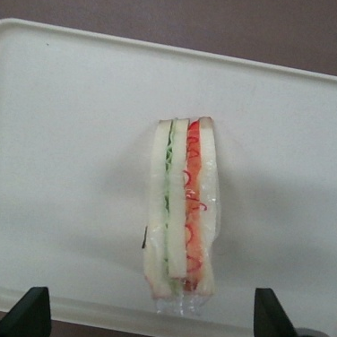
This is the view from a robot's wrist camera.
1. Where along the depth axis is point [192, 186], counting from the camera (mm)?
251
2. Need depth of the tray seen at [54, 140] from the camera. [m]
0.311
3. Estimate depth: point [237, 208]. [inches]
12.3
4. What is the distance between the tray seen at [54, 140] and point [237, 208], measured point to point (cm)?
17.4
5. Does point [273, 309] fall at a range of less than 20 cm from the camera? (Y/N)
Y
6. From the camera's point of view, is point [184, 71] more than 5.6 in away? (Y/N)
Y
